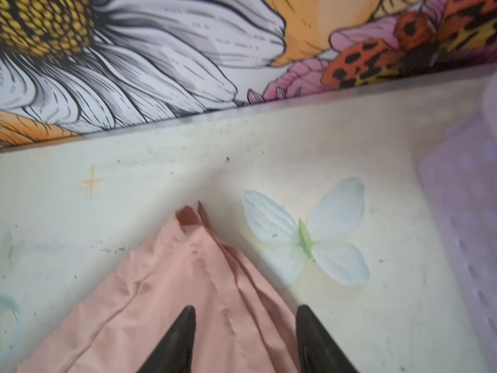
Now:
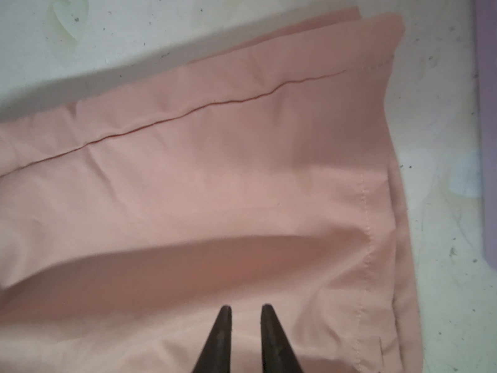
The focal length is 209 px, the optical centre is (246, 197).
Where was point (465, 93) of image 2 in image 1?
out of view
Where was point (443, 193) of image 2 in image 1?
out of view
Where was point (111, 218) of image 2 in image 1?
out of view
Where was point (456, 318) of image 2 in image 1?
out of view
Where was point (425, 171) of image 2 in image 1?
out of view
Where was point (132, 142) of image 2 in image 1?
out of view
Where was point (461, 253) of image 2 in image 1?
out of view
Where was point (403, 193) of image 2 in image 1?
out of view
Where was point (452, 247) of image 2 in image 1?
out of view
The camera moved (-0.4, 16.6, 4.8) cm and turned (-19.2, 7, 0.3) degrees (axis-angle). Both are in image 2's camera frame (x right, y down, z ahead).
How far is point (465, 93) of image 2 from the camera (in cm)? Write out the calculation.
Same point in image 1: out of view, so can't triangulate
Estimated depth ≈ 14.3 cm
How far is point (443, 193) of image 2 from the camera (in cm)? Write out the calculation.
Same point in image 1: out of view, so can't triangulate
Estimated depth ≈ 15.5 cm
